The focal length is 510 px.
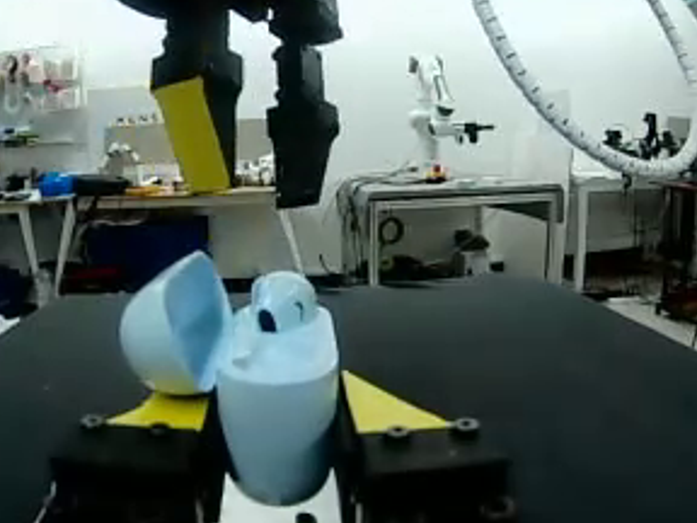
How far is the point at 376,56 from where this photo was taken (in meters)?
2.963

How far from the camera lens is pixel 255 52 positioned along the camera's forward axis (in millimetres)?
2877

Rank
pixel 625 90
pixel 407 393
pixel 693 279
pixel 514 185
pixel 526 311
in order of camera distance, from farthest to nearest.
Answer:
1. pixel 625 90
2. pixel 693 279
3. pixel 514 185
4. pixel 526 311
5. pixel 407 393

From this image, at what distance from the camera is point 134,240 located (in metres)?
2.598

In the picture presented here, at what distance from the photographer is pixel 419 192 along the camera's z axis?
2255 mm

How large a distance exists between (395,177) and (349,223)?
34.7 cm

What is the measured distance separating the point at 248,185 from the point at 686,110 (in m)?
3.377

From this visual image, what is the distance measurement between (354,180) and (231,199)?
67.4 cm

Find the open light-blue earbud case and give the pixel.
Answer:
(289,354)

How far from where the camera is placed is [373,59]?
9.723ft

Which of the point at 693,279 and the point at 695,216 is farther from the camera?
the point at 695,216

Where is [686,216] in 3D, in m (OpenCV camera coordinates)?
(2.415, -0.216, 3.052)

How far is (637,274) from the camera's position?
10.882 feet

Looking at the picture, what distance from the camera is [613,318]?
0.516 m

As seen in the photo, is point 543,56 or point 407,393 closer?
point 407,393

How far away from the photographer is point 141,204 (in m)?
2.418

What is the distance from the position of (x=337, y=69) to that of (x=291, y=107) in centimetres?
294.1

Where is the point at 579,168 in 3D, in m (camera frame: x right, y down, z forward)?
(1.548, -0.565, 3.110)
